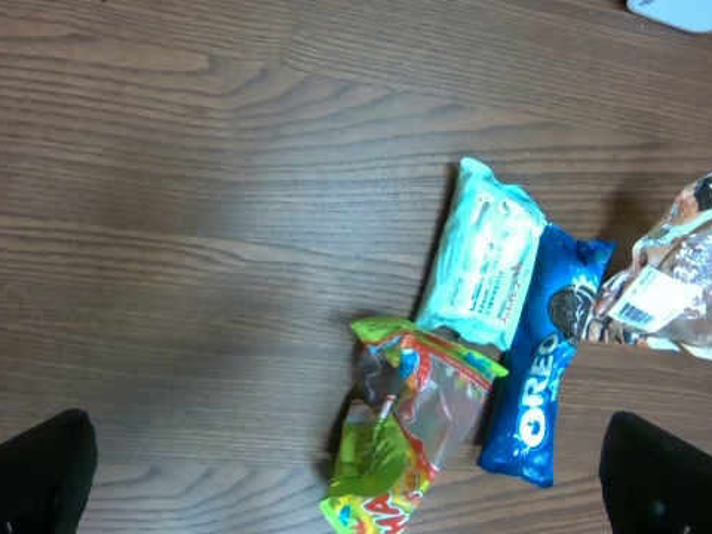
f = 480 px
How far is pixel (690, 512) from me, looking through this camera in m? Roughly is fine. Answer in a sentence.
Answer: The camera's distance to pixel (690, 512) comes out to 0.07 m.
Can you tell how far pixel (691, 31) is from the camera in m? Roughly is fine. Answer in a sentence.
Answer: In this image, the depth of pixel (691, 31) is roughly 0.40 m.
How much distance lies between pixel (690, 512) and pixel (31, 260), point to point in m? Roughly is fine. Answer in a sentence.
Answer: The actual distance between pixel (690, 512) and pixel (31, 260) is close to 0.35 m.
